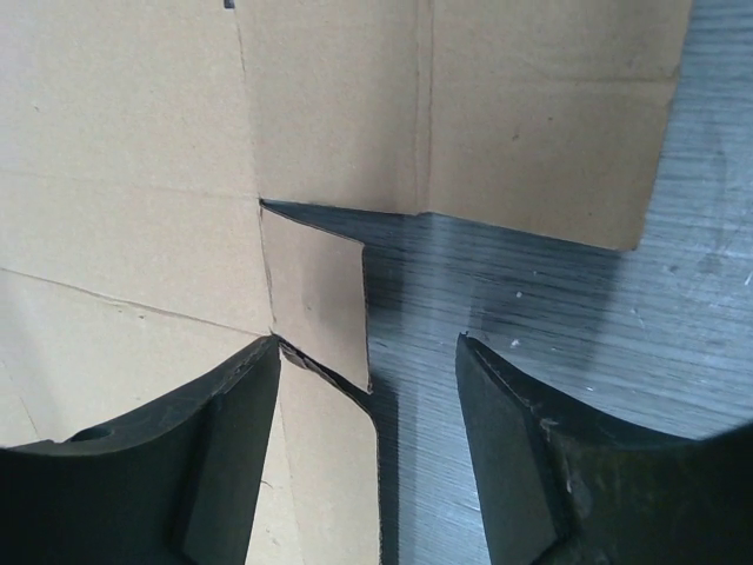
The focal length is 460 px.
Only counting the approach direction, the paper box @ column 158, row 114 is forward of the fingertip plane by 8 centimetres.
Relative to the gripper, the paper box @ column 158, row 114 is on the left.
